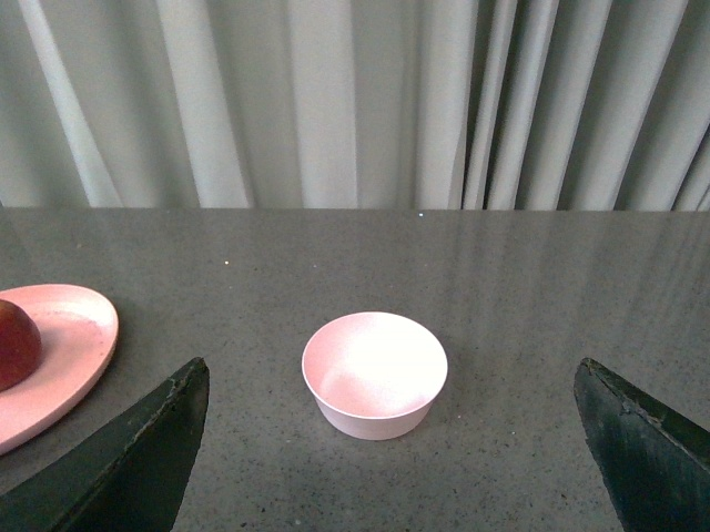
Would you say the apple is left or right of the gripper? The apple? left.
How far must you still advance to be level with the bowl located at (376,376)? A rough figure will do. 9 in ahead.
Would moving the gripper 20 in in its pointing direction leave it still before the apple? Answer yes or no. No
